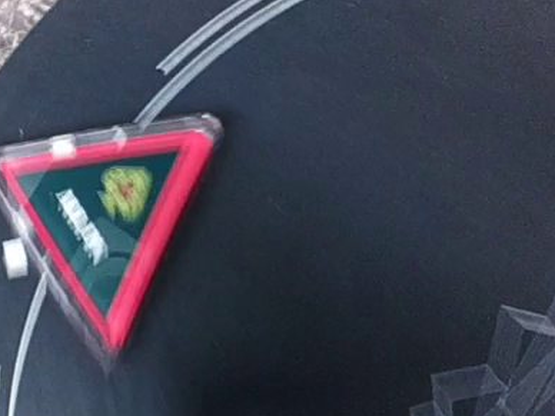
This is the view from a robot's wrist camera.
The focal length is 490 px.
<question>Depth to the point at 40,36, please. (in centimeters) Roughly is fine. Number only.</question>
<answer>13</answer>
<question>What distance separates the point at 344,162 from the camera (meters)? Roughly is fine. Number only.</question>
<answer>0.13</answer>
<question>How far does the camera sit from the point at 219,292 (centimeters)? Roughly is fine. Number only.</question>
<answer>13</answer>
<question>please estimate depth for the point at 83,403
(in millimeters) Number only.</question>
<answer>121</answer>
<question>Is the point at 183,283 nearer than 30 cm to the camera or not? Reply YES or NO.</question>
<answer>YES</answer>
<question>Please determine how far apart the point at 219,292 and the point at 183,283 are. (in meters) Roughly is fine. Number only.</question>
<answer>0.01</answer>
